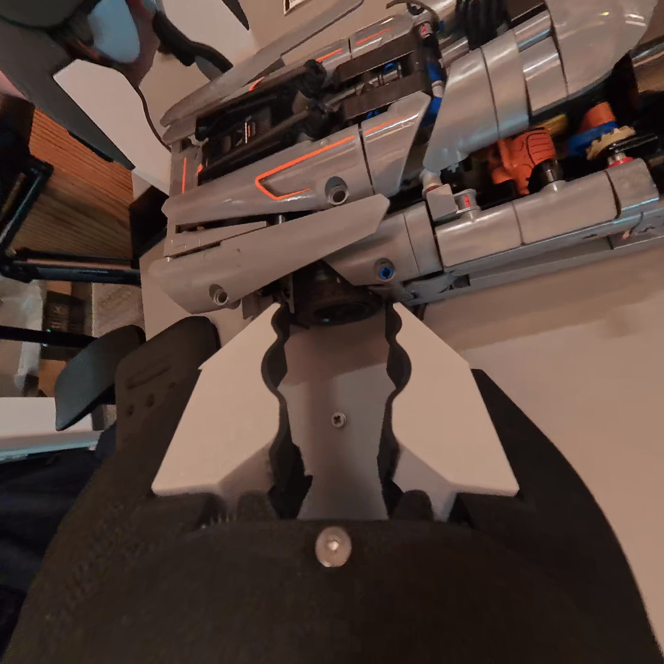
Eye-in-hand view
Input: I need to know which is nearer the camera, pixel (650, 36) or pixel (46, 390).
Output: pixel (650, 36)
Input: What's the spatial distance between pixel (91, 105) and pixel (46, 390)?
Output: 1.864 metres
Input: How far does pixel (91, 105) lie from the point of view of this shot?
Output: 0.145 metres
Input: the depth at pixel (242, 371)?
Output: 0.091 metres
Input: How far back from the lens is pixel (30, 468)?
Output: 0.377 metres
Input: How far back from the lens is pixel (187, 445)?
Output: 0.070 metres
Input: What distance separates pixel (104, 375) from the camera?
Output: 0.445 metres
